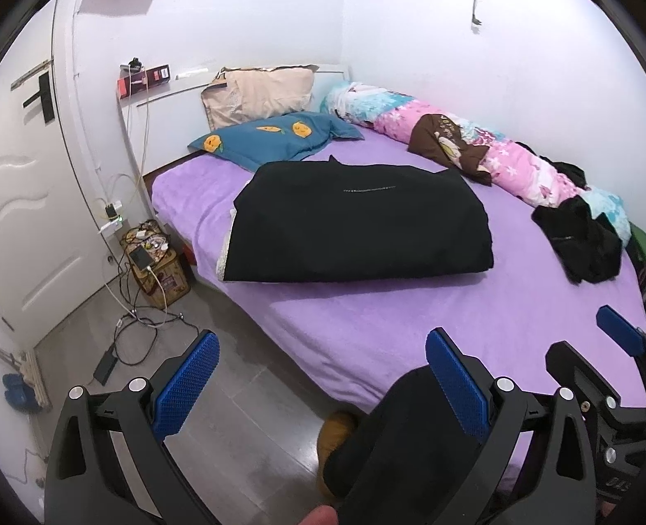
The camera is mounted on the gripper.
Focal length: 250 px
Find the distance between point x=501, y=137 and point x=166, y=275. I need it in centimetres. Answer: I get 174.7 cm.
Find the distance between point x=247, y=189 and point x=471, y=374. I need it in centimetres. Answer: I get 50.2 cm.
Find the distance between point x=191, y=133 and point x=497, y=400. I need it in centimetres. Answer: I get 122.7 cm.
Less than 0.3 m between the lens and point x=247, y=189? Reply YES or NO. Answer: NO
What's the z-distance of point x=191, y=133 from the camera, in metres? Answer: Its depth is about 0.910 m.
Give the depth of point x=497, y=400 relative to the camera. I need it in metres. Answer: It's about 0.059 m away.
